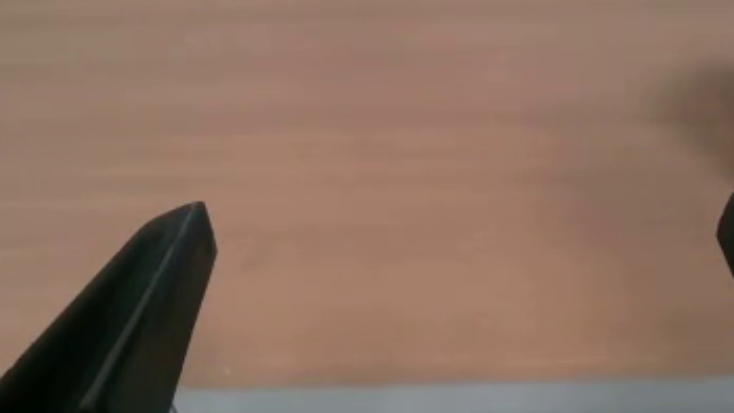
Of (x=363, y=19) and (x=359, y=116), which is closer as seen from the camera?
(x=359, y=116)

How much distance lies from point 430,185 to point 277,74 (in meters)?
0.218

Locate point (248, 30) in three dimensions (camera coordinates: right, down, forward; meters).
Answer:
(-0.119, -0.182, 0.725)

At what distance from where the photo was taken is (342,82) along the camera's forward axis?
2.083 ft

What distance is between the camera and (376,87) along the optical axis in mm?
626

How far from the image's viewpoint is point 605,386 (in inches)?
15.08

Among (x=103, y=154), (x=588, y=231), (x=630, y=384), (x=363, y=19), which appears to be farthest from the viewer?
(x=363, y=19)

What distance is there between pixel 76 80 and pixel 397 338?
43.3 centimetres

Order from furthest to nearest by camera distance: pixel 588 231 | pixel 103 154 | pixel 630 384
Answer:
pixel 103 154
pixel 588 231
pixel 630 384

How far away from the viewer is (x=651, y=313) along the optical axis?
1.325 ft

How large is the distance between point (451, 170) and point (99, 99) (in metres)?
0.330

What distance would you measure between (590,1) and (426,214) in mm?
406

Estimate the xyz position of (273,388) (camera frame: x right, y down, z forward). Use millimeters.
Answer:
(-52, 104, 385)

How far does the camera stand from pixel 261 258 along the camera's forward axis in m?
0.464

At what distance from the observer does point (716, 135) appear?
1.780ft

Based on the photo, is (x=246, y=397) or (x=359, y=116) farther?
(x=359, y=116)

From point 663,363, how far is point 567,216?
0.442 feet

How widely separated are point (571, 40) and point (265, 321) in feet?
1.443

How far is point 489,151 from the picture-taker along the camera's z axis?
1.776 ft

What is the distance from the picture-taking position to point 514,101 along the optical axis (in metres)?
0.596

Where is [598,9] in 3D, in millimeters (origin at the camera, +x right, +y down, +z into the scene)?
(253, -214, 728)

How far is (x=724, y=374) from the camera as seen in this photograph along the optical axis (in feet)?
1.206
